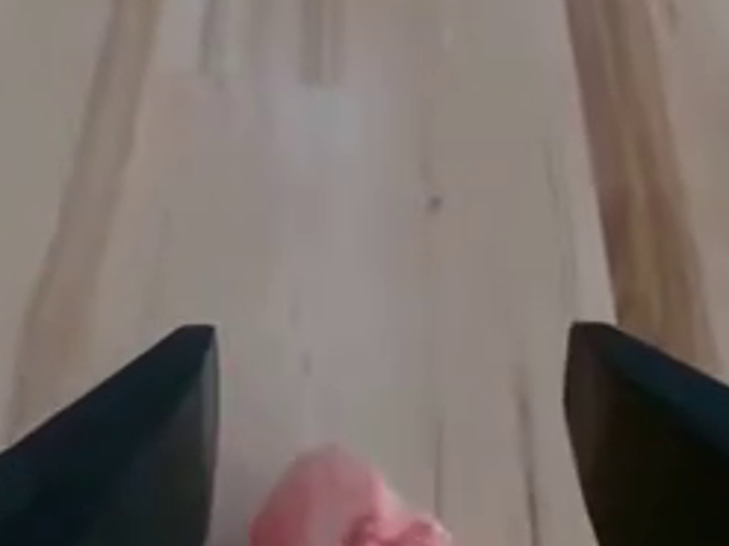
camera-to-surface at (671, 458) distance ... 8 centimetres
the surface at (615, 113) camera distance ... 20 centimetres
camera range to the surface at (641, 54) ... 21 centimetres
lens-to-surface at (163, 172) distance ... 18 centimetres
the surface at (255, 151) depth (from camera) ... 19 centimetres
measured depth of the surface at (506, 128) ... 19 centimetres
